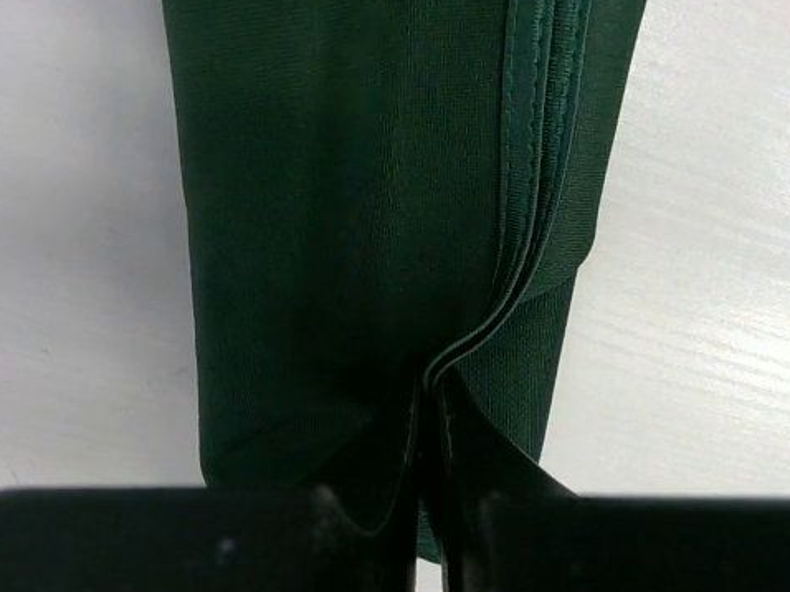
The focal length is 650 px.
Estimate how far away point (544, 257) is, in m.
0.14
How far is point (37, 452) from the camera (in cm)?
15.3
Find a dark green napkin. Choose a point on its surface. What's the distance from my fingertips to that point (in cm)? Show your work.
Where the fingertips would meet: at (426, 382), depth ≈ 14.9 cm
Dark green napkin: at (400, 71), depth ≈ 11.8 cm
Ahead = object depth − fingertip depth = 11.8 − 14.9 = -3.1 cm
Right of the fingertips ≈ -0.4 cm
Down from the fingertips ≈ -6.0 cm
Total distance = √(ahead² + right² + down²) = √((-3.1)² + (-0.4)² + (-6.0)²) = 6.8 cm
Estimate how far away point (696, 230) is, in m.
0.15
